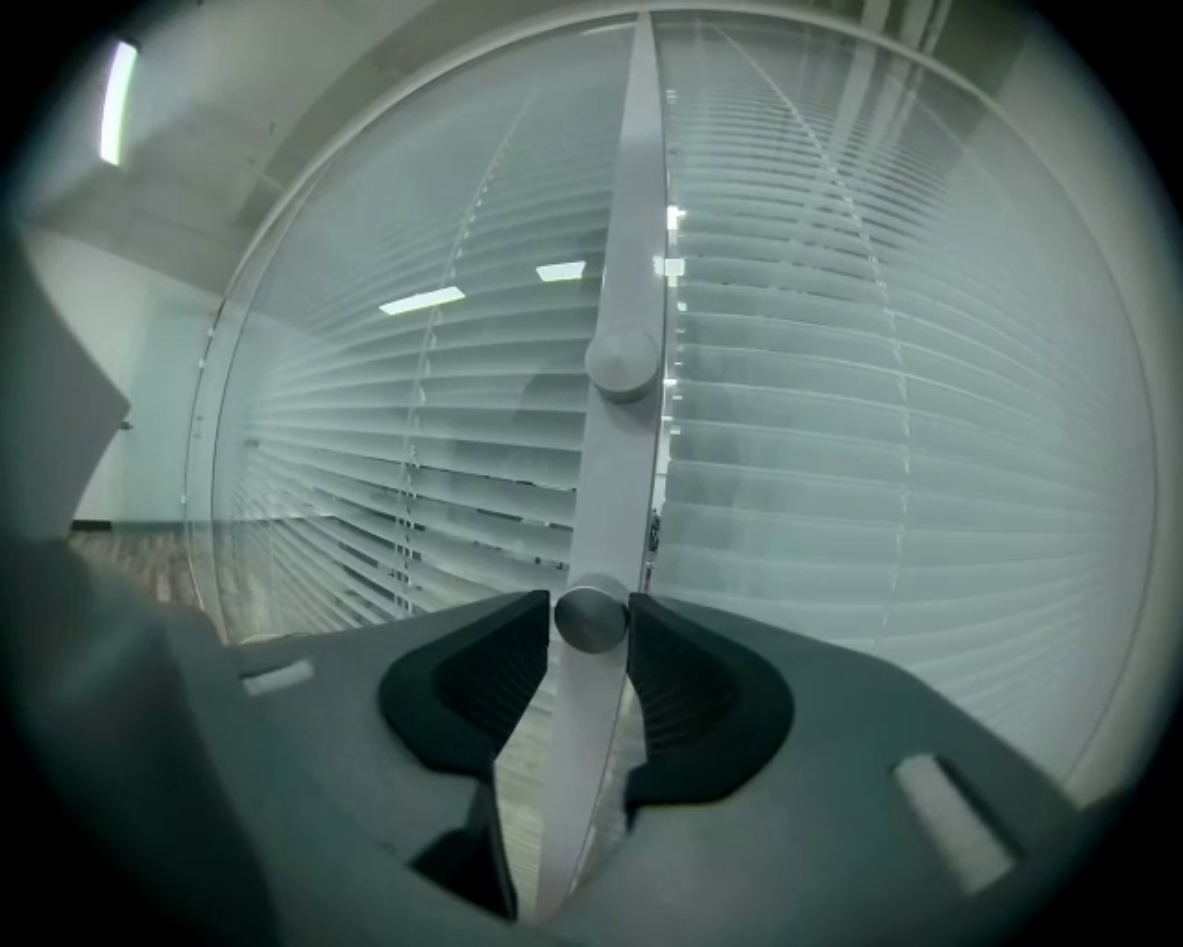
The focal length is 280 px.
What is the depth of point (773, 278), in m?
0.126
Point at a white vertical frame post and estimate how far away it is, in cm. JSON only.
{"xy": [614, 498], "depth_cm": 12.1}
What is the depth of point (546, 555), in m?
0.161
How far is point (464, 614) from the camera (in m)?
0.074
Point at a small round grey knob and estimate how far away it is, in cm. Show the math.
Pixel: (621, 363)
Endpoints: (588, 371), (661, 359)
Size in the image = √((661 - 588)² + (371 - 359)²) = 74 px
Real size ≈ 3.0 cm
Distance = focal length · real size / size in the image = 280 · 3.0 / 74 = 11.4 cm
